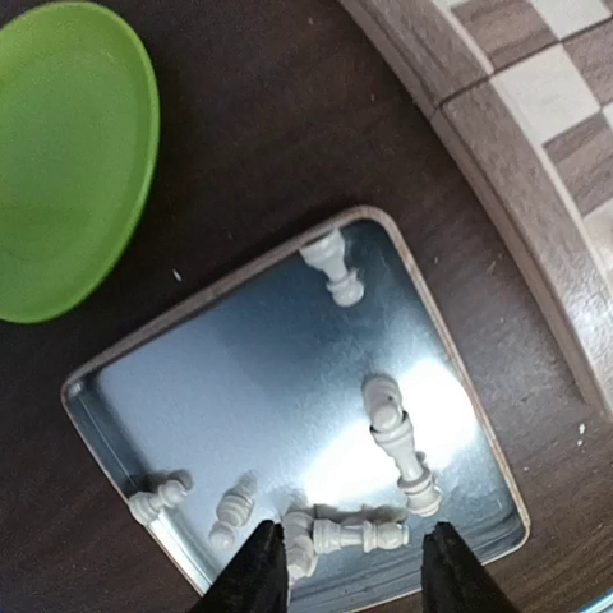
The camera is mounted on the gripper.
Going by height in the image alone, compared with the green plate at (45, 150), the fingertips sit lower.
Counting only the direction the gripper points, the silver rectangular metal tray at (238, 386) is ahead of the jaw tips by 3.4 inches.
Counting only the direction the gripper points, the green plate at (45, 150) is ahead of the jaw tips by 4.3 inches.
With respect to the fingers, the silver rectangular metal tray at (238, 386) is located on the left.
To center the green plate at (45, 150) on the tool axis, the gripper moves 5.7 inches to the left and 3.7 inches up.
